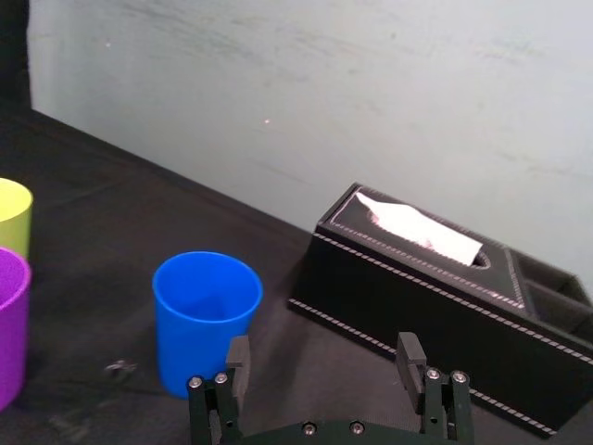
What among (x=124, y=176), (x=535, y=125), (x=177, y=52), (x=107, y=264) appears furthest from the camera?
(x=177, y=52)

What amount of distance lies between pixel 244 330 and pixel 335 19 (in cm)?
57.2

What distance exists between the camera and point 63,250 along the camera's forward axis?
323mm

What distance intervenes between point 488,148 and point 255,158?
0.432m

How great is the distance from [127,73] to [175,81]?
12.8cm

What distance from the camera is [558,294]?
33.6 cm

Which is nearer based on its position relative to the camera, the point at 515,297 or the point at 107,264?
the point at 515,297

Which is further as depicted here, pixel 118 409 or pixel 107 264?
pixel 107 264

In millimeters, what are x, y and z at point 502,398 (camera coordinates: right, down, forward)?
(164, 138, 293)

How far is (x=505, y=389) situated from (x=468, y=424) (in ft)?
0.640

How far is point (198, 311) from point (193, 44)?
632 millimetres

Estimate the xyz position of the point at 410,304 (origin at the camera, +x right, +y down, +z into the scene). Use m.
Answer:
(0.088, 0.061, 0.292)

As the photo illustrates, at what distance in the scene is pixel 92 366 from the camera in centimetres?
23.9

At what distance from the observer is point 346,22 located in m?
0.601

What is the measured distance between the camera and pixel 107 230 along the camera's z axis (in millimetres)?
364

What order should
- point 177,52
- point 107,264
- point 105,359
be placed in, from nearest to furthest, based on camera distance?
point 105,359, point 107,264, point 177,52

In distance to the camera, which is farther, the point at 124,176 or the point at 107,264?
the point at 124,176

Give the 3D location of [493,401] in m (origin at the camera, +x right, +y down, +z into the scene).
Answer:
(0.159, 0.143, 0.298)

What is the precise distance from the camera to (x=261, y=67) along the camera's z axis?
0.679 metres

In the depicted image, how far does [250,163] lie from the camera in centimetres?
76.3

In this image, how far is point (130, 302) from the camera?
29.4 centimetres

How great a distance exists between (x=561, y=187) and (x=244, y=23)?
0.610 meters

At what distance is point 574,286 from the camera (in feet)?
1.148
